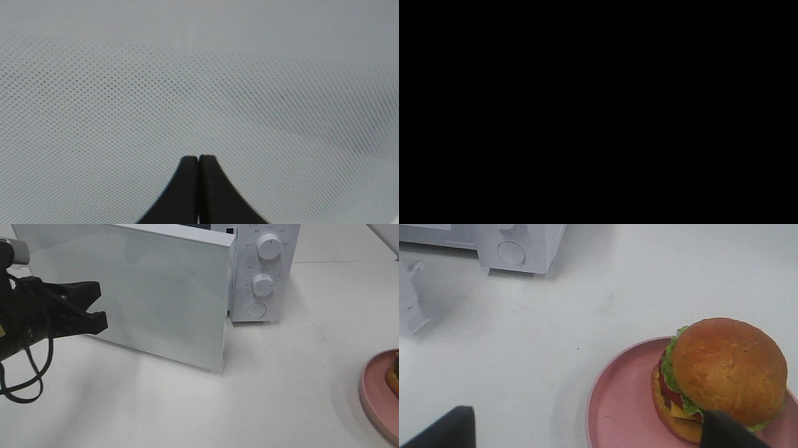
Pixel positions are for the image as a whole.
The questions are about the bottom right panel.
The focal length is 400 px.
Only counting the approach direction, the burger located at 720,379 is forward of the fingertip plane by 6.9 inches.
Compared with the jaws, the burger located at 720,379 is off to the right.
